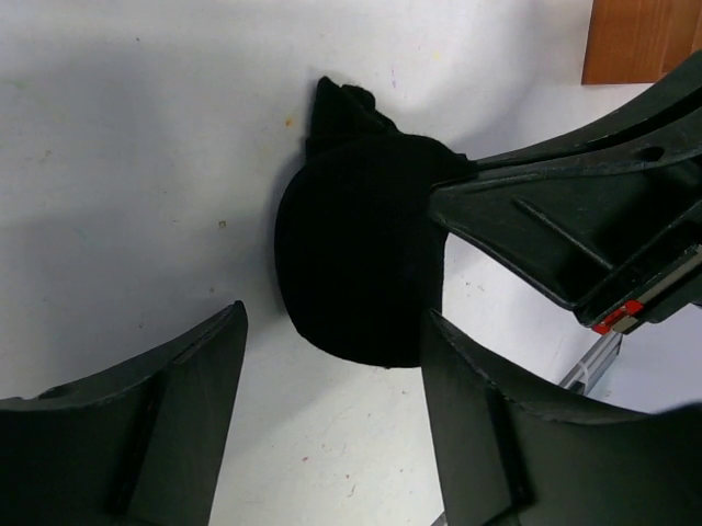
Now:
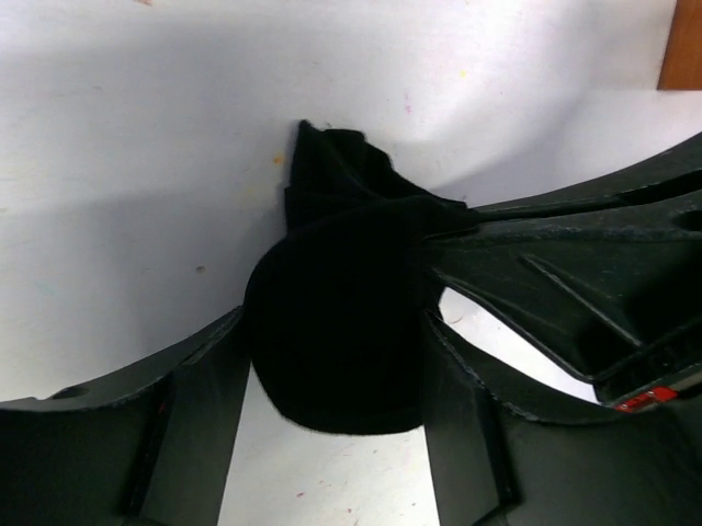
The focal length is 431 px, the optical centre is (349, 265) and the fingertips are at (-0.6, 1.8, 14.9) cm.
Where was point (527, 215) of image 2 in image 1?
[515, 163]
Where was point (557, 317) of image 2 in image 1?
[541, 256]
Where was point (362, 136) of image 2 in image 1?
[371, 94]
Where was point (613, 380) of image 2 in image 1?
[592, 303]
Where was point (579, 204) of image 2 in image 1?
[556, 152]
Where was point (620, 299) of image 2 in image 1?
[591, 234]
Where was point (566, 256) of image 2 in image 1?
[550, 197]
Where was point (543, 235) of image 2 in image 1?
[533, 176]
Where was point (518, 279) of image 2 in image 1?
[510, 222]
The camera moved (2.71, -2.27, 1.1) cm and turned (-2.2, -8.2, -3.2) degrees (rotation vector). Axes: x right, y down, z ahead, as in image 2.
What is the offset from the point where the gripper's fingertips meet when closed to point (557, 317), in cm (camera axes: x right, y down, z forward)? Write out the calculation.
In image 1: (541, 256)
Lens distortion: small
Without the rotation = (541, 256) rotated by (2.2, 8.2, 3.2) degrees = (621, 251)
Shift in y = 251 - 317 = -66 px
Pixels from centre = 251 - 265 = -14 px
Depth = (focal length × move down - pixels from centre × move ahead) / shift = (431 × (-2.27) - (-14) × 1.1) / (-66) = (-978.37 - (-15.4)) / (-66) = -962.97 / (-66) = 14.6 cm
Right of the camera = (x - centre x) × depth / focal length = (557 - 349) × 14.6 / 431 = 7.0 cm
Down from the camera = (y - centre y) × depth / focal length = (317 - 265) × 14.6 / 431 = 1.8 cm
Offset = (right, down, depth) - fingertips = (7.0, 1.8, 14.6) - (-0.6, 1.8, 14.9) = (7.6, 0.0, -0.3) cm
If I closed now, would that point be between the fingertips? no
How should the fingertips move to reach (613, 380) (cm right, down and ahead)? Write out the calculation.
In image 1: (592, 303)
Lens distortion: small
Without the rotation = (592, 303) rotated by (2.2, 8.2, 3.2) degrees = (678, 306)
Shift in y = 306 - 380 = -74 px
Pixels from centre = 306 - 265 = 41 px
Depth = (focal length × move down - pixels from centre × move ahead) / shift = (431 × (-2.27) - 41 × 1.1) / (-74) = (-978.37 - 45.1) / (-74) = -1023.47 / (-74) = 13.8 cm
Right of the camera = (x - centre x) × depth / focal length = (613 - 349) × 13.8 / 431 = 8.5 cm
Down from the camera = (y - centre y) × depth / focal length = (380 - 265) × 13.8 / 431 = 3.7 cm
Offset = (right, down, depth) - fingertips = (8.5, 3.7, 13.8) - (-0.6, 1.8, 14.9) = (9.1, 1.9, -1.1) cm
If I closed now, would that point be between the fingertips? no
